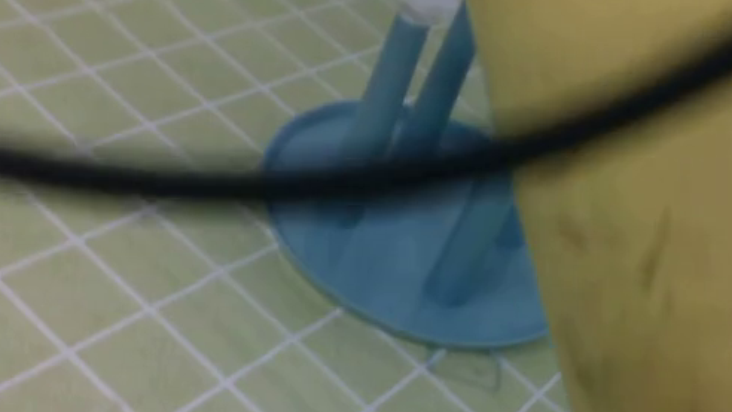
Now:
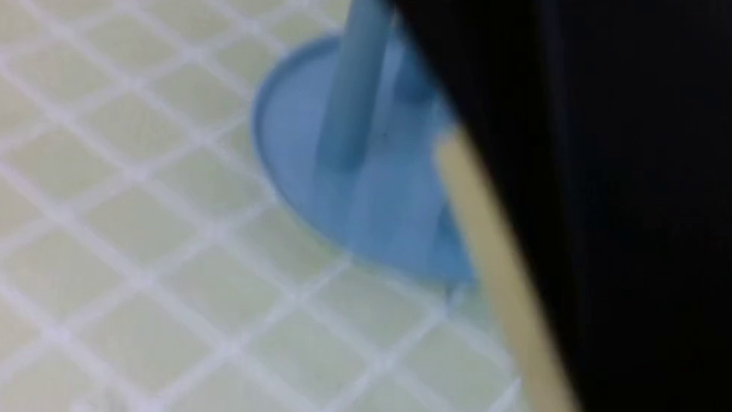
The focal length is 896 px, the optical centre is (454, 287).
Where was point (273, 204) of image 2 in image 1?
[275, 252]
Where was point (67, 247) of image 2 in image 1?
[80, 272]
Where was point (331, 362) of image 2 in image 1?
[320, 405]
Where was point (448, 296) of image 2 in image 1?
[430, 353]
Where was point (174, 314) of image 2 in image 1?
[177, 345]
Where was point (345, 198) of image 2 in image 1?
[343, 254]
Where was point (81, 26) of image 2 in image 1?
[106, 65]
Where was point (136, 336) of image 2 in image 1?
[140, 363]
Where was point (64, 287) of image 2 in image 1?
[75, 310]
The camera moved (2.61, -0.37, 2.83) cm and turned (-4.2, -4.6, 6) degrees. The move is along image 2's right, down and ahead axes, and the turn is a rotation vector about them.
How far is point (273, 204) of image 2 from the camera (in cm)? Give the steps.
In image 1: (275, 252)
Lens distortion: small
With the camera's turn undone = (275, 252) rotated by (4.2, 4.6, -6) degrees = (342, 202)
Parallax in x = 342 - 273 = 69 px
Pixels from centre = 342 - 454 = -112 px
Depth = (focal length * move right - pixels from centre * move ahead) / parallax = (896 * 2.61 - (-112) * 2.83) / 69 = (2338.56 - (-316.96)) / 69 = 2655.52 / 69 = 38.5 cm
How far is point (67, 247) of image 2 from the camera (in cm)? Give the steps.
In image 1: (80, 272)
Lens distortion: small
With the camera's turn undone = (80, 272) rotated by (4.2, 4.6, -6) degrees = (158, 242)
Parallax in x = 158 - 67 = 91 px
Pixels from centre = 158 - 454 = -296 px
Depth = (focal length * move right - pixels from centre * move ahead) / parallax = (896 * 2.61 - (-296) * 2.83) / 91 = (2338.56 - (-837.68)) / 91 = 3176.24 / 91 = 34.9 cm
